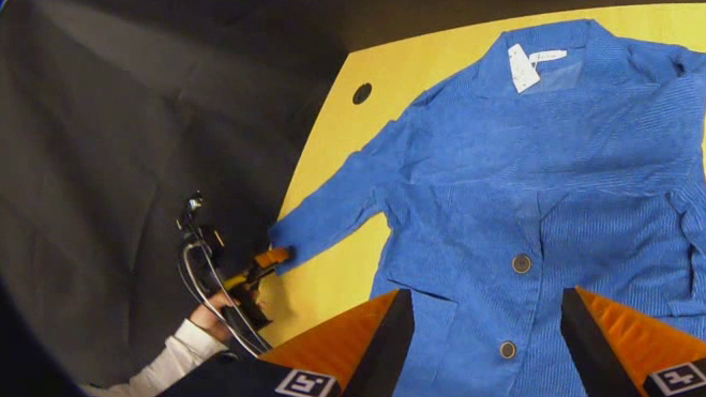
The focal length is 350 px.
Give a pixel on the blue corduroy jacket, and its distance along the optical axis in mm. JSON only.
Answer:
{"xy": [553, 212], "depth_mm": 324}

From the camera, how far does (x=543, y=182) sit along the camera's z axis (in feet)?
1.105

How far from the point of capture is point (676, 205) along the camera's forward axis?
0.217 m

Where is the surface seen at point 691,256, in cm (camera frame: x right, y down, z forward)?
(29.4, 7.7, 19.6)

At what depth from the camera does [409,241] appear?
0.480 meters

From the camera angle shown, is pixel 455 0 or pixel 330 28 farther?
pixel 330 28

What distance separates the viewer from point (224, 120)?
1.022 metres

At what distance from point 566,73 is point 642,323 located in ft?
1.310

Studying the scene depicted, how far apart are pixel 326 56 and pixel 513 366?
0.813m

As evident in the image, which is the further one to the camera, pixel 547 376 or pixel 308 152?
pixel 308 152

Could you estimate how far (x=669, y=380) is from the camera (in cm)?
4.6

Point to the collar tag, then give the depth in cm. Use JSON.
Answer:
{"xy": [524, 67], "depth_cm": 40.6}

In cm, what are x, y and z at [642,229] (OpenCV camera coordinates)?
(26.9, 4.5, 24.3)

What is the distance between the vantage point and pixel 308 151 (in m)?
0.790

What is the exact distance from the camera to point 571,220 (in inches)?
12.01

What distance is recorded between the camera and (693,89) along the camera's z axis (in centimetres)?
20.4

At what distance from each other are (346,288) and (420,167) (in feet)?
0.847

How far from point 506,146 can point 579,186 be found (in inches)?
4.69

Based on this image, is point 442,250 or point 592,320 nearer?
point 592,320
